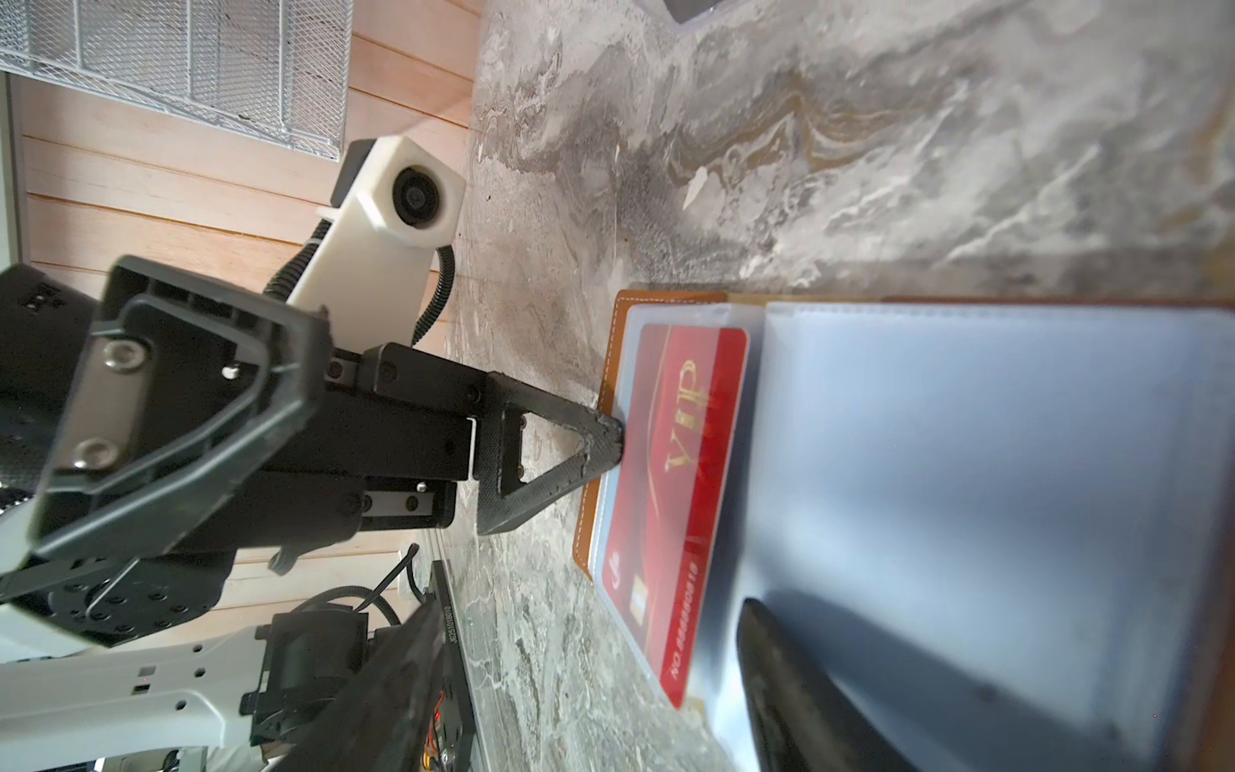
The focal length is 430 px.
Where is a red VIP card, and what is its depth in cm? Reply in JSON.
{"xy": [688, 360], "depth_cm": 11.4}
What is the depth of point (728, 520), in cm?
10.3
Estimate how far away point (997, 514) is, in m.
0.060
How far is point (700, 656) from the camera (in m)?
0.106
